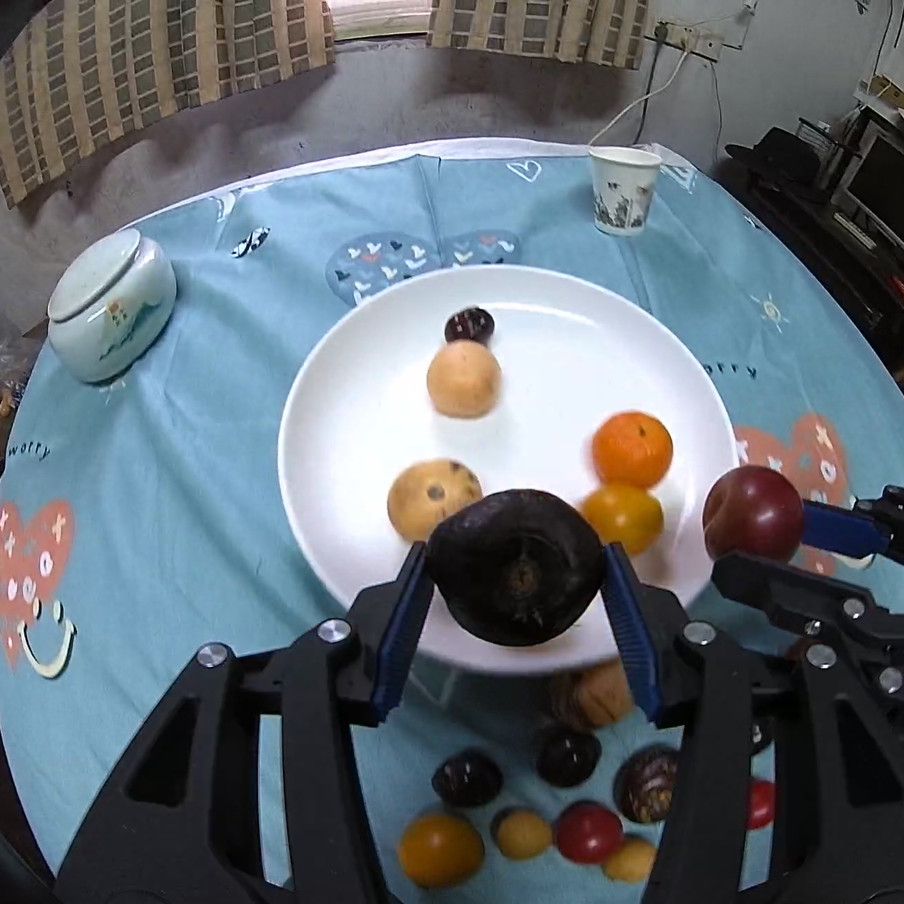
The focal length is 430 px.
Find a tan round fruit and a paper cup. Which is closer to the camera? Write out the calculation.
Tan round fruit: at (436, 487), depth ~ 18.8 cm
Paper cup: at (625, 174), depth ~ 32.6 cm
Depths: 18.8 < 32.6
Closer to the camera: tan round fruit
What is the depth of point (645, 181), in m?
0.33
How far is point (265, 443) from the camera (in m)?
0.23
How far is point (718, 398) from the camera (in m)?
0.24
